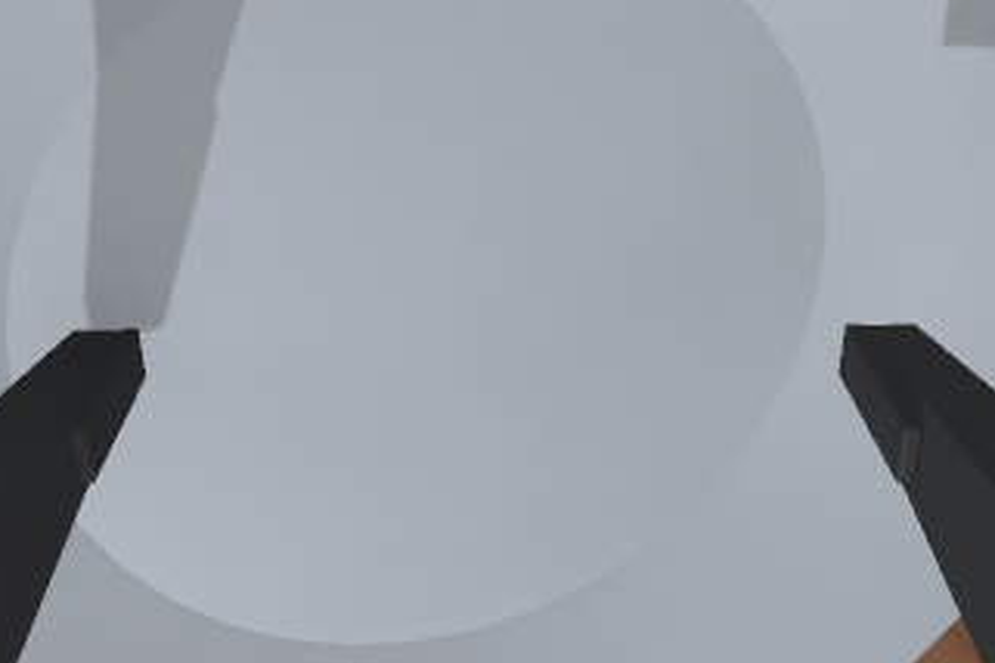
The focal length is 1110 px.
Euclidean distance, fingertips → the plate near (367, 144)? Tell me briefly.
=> That's about 34 mm.
